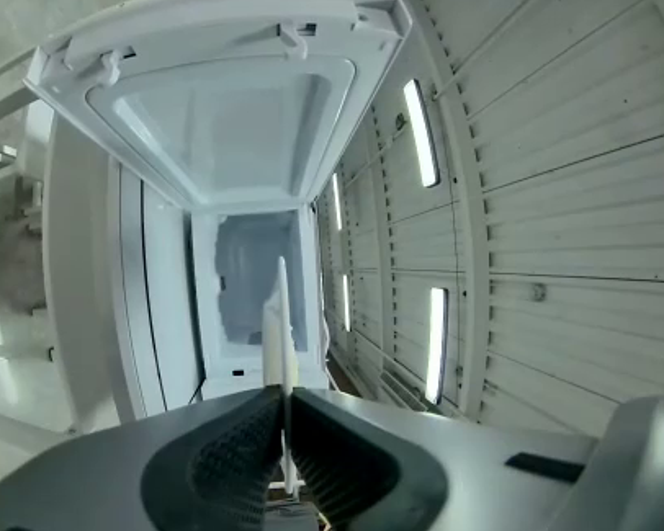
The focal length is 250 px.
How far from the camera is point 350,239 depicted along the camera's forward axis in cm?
478.8

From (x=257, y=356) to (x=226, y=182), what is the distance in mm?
315

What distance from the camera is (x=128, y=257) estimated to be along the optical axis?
227mm

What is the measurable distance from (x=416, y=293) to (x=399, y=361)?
118.7 cm

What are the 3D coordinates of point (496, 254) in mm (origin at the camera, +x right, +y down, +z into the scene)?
(1424, -99, 2023)

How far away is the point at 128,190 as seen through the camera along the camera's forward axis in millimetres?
225

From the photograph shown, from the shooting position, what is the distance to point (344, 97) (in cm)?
17.5

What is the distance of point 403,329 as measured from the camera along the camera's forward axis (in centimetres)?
359.9

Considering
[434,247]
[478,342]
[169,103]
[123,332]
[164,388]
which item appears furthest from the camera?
[434,247]

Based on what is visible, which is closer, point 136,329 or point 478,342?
point 136,329

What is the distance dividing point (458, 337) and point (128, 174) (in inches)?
114.17

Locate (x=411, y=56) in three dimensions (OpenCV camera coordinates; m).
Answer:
(1.072, -2.510, 2.503)

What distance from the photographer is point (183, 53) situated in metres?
0.10

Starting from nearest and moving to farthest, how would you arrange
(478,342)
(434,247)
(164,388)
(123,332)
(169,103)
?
(169,103)
(123,332)
(164,388)
(478,342)
(434,247)

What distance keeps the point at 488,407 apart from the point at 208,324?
268.5cm

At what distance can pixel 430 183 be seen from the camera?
2.24 m

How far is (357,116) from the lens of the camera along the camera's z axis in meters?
0.20

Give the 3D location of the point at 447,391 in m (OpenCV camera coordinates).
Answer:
(1.355, 1.406, 2.606)

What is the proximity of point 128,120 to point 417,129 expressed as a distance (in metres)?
2.68

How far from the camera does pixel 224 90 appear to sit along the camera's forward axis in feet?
0.49

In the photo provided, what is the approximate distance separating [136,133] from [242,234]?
0.35 m

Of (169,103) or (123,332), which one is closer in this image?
(169,103)

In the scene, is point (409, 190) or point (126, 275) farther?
point (409, 190)
